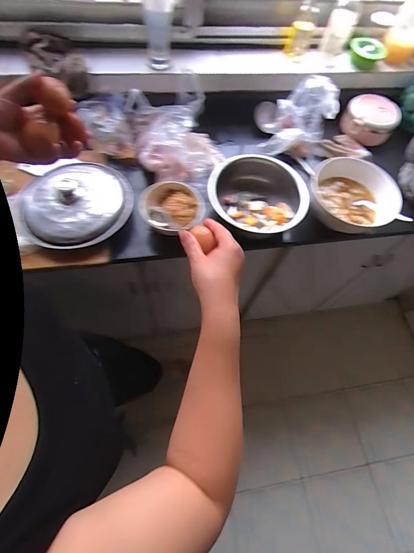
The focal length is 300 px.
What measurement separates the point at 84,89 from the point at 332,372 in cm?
141.4

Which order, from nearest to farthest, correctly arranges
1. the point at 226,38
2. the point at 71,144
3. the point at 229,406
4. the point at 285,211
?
the point at 229,406 → the point at 71,144 → the point at 285,211 → the point at 226,38

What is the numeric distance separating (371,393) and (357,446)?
24.2 centimetres

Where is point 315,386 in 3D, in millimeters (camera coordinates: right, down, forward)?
(485, 493, 1347)

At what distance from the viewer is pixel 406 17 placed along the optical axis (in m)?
0.83

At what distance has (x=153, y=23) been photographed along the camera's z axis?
30.05 inches

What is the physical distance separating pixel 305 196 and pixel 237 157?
0.19 m

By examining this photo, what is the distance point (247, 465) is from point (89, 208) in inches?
44.72

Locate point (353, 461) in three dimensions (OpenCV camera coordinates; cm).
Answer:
(59.0, 74.6, 121.7)

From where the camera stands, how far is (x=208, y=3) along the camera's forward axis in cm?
77.3

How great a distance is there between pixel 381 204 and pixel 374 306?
94.9 cm

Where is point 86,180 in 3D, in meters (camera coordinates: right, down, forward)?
(-0.278, -0.222, 0.696)

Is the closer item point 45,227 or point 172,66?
point 45,227

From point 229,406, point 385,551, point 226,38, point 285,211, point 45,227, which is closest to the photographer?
point 229,406

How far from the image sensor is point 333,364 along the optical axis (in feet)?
4.58

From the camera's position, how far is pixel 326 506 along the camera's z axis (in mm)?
1180

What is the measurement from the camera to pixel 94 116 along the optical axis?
720mm

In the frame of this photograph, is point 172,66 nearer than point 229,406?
No

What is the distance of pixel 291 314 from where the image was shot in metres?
1.43

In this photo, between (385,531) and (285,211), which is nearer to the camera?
(285,211)

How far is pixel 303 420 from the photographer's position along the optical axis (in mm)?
1283

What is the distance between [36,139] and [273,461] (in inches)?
52.15

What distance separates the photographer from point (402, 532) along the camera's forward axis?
44.27 inches
